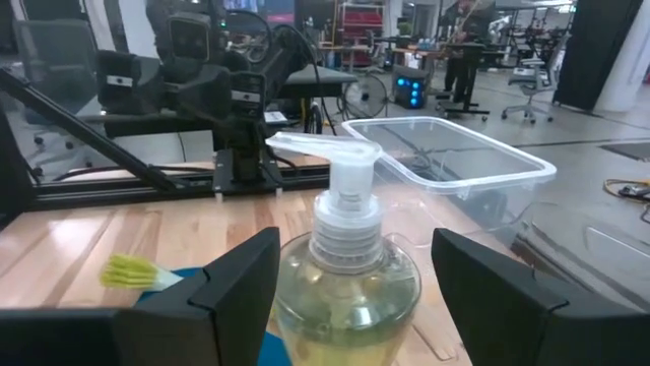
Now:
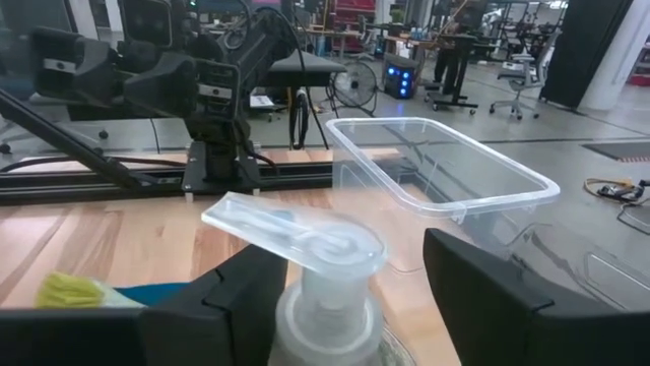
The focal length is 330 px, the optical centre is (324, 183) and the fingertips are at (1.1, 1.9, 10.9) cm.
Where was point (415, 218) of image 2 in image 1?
[425, 197]
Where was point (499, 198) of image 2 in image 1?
[499, 177]
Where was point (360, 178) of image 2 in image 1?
[377, 173]
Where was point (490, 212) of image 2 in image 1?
[492, 191]
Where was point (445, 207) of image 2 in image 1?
[450, 184]
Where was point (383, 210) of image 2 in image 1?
[398, 206]
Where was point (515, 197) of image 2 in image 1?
[514, 176]
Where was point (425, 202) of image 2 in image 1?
[432, 182]
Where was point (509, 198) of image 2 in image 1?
[508, 177]
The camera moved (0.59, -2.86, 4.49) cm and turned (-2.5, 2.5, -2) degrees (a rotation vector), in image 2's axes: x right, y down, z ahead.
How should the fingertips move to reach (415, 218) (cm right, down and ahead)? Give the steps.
Same point in image 1: (425, 197)
Lens distortion: small
Without the rotation = (425, 197) rotated by (2.5, -2.5, 2) degrees = (409, 186)
Shift in y = 186 - 218 = -32 px
Pixels from centre = 186 - 183 = 3 px
Depth = (focal length · move down - pixels from centre · move ahead) / shift = (330 · (-2.86) - 3 · 4.49) / (-32) = (-943.8 - 13.47) / (-32) = -957.27 / (-32) = 29.9 cm
Right of the camera = (x - centre x) · depth / focal length = (415 - 324) · 29.9 / 330 = 8.2 cm
Down from the camera = (y - centre y) · depth / focal length = (218 - 183) · 29.9 / 330 = 3.2 cm
From the fingertips = (right, down, depth) - fingertips = (8.2, 3.2, 29.9) - (1.1, 1.9, 10.9) = (7.1, 1.3, 19.0) cm
Between the fingers? no
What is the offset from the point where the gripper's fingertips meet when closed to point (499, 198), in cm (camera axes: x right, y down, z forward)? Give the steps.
Same point in image 1: (499, 177)
Lens distortion: small
Without the rotation = (499, 177) rotated by (2.5, -2.5, 2) degrees = (482, 169)
Shift in y = 169 - 198 = -29 px
Pixels from centre = 169 - 183 = -14 px
Depth = (focal length · move down - pixels from centre · move ahead) / shift = (330 · (-2.86) - (-14) · 4.49) / (-29) = (-943.8 - (-62.86)) / (-29) = -880.94 / (-29) = 30.4 cm
Right of the camera = (x - centre x) · depth / focal length = (499 - 324) · 30.4 / 330 = 16.1 cm
Down from the camera = (y - centre y) · depth / focal length = (198 - 183) · 30.4 / 330 = 1.4 cm
From the fingertips = (right, down, depth) - fingertips = (16.1, 1.4, 30.4) - (1.1, 1.9, 10.9) = (15.0, -0.5, 19.5) cm
Between the fingers? no
